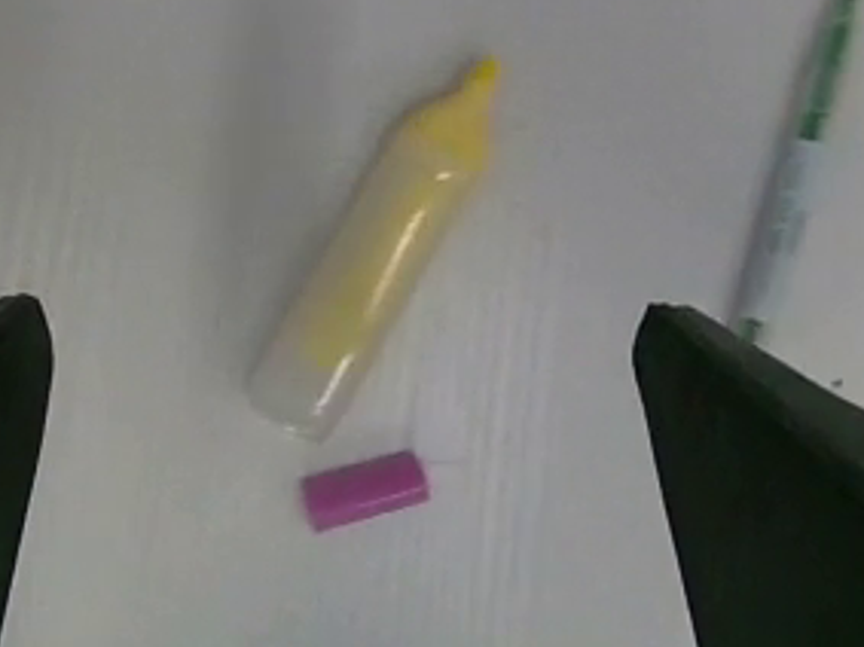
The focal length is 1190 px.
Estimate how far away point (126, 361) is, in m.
0.292
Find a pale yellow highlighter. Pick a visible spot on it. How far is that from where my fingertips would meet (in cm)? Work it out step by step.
Where the fingertips would meet: pixel (355, 337), depth ≈ 14.9 cm
Pale yellow highlighter: pixel (432, 163), depth ≈ 29.2 cm
Forward = object depth - fingertip depth = 29.2 - 14.9 = 14.3 cm
Right of the fingertips ≈ 1.7 cm
Down from the fingertips ≈ -2.4 cm
Straight-line distance = √(forward² + right² + down²) = √(14.3² + 1.7² + (-2.4)²) = 14.6 cm
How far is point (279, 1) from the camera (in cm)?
29.5
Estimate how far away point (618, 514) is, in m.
0.306
